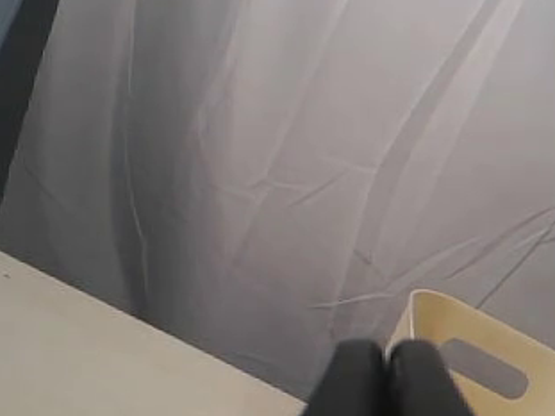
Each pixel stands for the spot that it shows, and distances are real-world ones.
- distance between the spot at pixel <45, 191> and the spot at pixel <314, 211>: 13 in.
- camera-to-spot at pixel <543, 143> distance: 31 in.
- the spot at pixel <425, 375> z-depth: 4 in.
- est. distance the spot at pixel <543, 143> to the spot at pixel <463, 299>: 7 in.
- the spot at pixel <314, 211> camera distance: 34 in.
